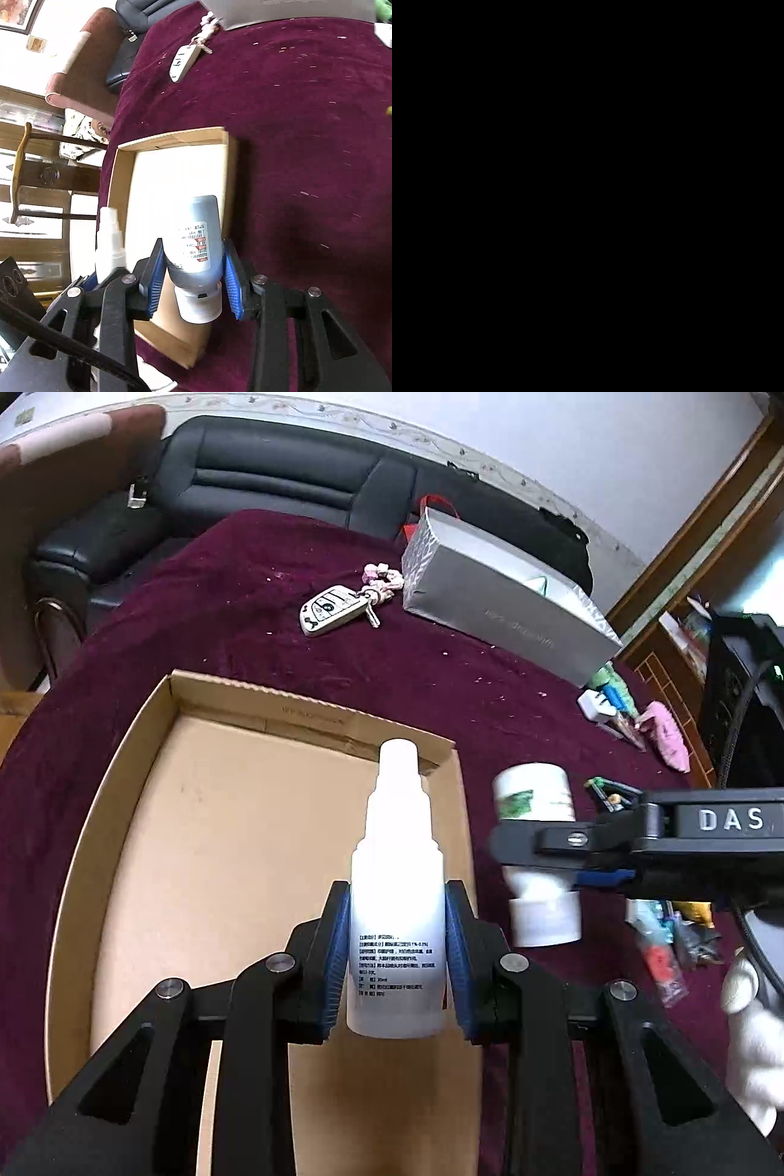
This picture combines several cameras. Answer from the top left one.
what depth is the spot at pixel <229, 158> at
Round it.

Seen from the camera, the spot at pixel <229, 158> lies at a depth of 17 centimeters.

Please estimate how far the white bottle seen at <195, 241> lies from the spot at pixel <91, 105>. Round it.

The 3D distance between the white bottle seen at <195, 241> and the spot at pixel <91, 105> comes to 131 centimeters.

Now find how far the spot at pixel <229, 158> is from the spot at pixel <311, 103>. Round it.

As the crow flies, the spot at pixel <311, 103> to the spot at pixel <229, 158> is 11 centimeters.

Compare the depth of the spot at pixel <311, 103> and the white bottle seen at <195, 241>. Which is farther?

Ranking the spot at pixel <311, 103> and the white bottle seen at <195, 241> by depth, the farther comes out as the spot at pixel <311, 103>.

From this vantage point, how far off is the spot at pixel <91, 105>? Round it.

The camera is separated from the spot at pixel <91, 105> by 99 centimeters.

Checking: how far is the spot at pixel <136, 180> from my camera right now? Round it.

The depth of the spot at pixel <136, 180> is 28 centimeters.

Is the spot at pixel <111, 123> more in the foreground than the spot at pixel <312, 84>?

No.

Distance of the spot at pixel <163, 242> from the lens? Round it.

The spot at pixel <163, 242> sits 10 centimeters from the camera.

